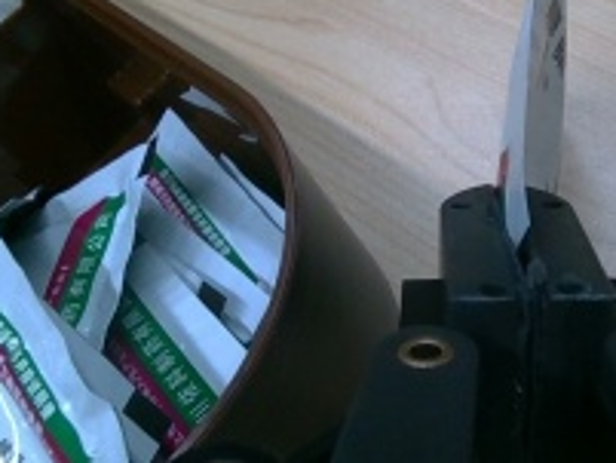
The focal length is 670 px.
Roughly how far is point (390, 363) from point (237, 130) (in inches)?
3.98

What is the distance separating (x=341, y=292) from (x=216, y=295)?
33 millimetres

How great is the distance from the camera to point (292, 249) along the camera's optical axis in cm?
10.0

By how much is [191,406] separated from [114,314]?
1.14 inches

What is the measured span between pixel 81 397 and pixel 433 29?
0.457 ft

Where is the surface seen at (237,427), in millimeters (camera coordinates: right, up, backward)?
(-9, -28, -100)

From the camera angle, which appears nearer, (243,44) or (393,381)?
(393,381)

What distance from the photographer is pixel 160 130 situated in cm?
17.7

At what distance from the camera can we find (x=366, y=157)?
0.602 ft

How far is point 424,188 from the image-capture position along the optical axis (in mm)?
172

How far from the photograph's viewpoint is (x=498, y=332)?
75mm

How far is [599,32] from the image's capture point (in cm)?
17.1

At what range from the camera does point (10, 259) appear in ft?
0.424

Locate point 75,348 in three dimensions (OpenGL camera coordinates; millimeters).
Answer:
(-36, -18, -116)

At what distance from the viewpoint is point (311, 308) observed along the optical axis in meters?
0.106

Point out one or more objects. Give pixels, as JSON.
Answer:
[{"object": "sachet", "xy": [540, 68]}]

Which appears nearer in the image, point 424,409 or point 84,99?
point 424,409

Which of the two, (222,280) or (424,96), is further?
(424,96)
